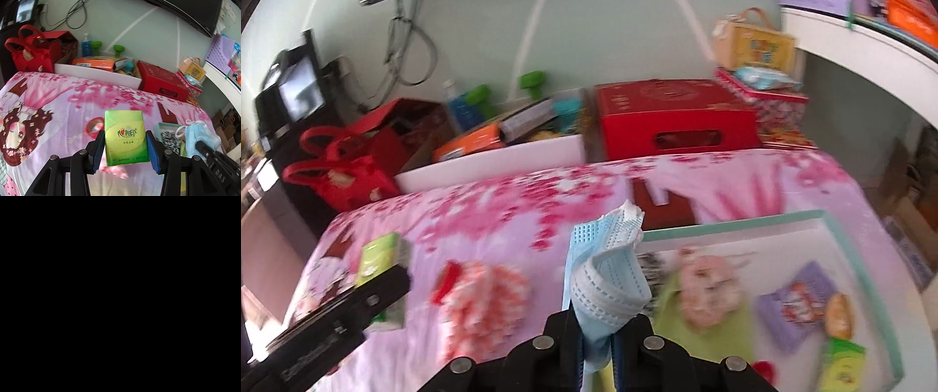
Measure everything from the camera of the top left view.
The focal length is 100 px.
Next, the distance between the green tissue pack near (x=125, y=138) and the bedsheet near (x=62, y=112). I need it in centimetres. 22.0 centimetres
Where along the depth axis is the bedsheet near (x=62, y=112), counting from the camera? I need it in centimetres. 24.4 centimetres
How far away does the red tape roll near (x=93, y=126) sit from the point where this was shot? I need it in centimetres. 23.1 centimetres
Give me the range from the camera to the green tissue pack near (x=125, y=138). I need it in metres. 0.098 metres
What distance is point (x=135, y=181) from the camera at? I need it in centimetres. 15.8 centimetres
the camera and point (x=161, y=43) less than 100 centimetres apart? Yes
